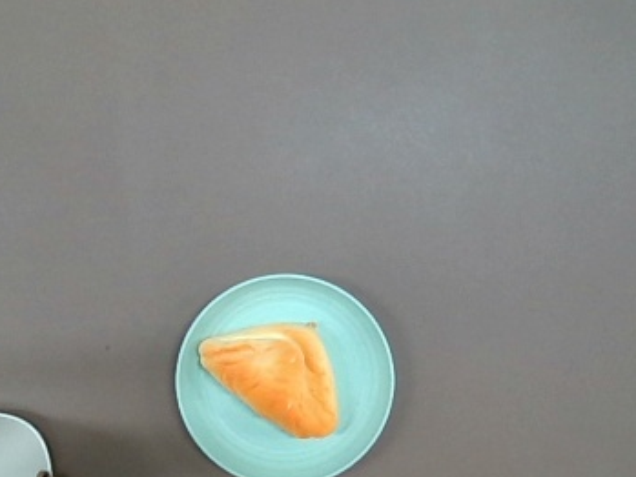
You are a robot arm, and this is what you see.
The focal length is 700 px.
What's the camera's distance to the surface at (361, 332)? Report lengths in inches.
25.3

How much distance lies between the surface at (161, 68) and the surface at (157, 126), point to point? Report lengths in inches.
2.0

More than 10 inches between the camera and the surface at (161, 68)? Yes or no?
yes

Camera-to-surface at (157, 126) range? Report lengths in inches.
25.3

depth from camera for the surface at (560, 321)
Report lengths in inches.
26.1

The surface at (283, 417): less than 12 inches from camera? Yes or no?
no

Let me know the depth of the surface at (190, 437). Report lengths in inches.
25.5

